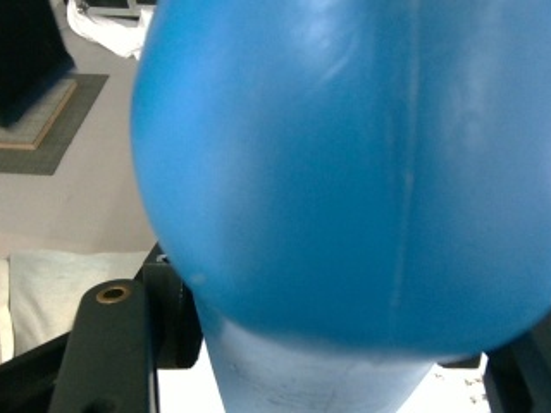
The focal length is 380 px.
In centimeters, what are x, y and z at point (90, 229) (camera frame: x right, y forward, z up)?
(-58.3, 116.4, -7.3)

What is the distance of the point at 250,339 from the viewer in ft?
0.197

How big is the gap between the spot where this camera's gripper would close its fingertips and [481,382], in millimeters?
238

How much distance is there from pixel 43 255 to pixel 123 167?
92.9cm

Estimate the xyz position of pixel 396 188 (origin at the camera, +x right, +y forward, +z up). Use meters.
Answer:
(0.015, 0.047, 0.002)

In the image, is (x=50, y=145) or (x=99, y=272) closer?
(x=99, y=272)

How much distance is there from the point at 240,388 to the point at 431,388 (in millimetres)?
228

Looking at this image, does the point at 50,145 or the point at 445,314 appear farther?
the point at 50,145

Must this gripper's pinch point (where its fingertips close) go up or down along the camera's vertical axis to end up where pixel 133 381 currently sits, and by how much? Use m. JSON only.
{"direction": "down", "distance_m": 0.019}

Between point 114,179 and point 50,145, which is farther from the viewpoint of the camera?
point 50,145

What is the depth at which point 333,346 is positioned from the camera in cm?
5.5

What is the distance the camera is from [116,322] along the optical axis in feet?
0.218

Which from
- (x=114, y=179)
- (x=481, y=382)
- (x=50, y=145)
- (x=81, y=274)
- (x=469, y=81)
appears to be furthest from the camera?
(x=50, y=145)

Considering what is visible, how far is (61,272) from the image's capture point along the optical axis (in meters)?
0.443

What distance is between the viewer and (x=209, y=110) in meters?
0.049

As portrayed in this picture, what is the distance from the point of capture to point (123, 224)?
117.7cm

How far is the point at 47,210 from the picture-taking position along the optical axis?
1.210m

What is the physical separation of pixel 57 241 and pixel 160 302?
1242 mm

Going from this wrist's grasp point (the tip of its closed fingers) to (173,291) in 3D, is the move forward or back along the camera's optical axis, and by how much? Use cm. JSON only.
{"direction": "back", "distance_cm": 3.2}

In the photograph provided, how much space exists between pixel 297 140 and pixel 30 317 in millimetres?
464

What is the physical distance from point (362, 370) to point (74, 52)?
2189 millimetres

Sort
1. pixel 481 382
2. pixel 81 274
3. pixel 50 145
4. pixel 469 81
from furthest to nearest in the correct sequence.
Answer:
1. pixel 50 145
2. pixel 81 274
3. pixel 481 382
4. pixel 469 81

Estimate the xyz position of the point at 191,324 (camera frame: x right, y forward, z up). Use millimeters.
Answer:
(-19, 82, -26)

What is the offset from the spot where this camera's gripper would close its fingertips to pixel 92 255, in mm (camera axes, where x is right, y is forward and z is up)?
(-243, 363, -57)

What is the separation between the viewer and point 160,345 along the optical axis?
0.261ft

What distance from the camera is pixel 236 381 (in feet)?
0.281

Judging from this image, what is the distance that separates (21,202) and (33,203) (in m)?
0.044
